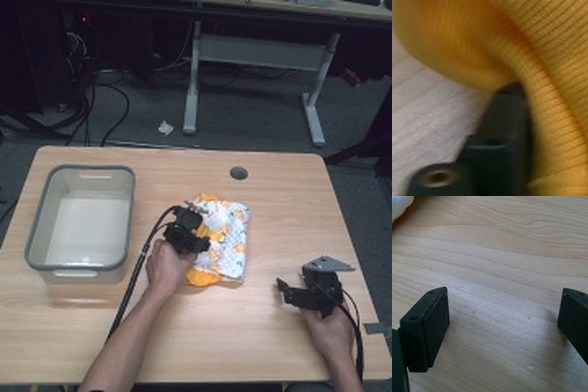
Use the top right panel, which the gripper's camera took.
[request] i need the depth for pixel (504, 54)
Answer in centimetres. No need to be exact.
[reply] 8 centimetres
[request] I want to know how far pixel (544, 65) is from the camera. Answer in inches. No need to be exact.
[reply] 3 inches
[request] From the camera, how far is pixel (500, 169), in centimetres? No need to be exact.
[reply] 7 centimetres
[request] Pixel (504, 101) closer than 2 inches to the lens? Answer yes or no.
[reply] no
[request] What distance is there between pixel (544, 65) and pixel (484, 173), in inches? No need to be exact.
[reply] 1 inch
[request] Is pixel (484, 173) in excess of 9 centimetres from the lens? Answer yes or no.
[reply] no
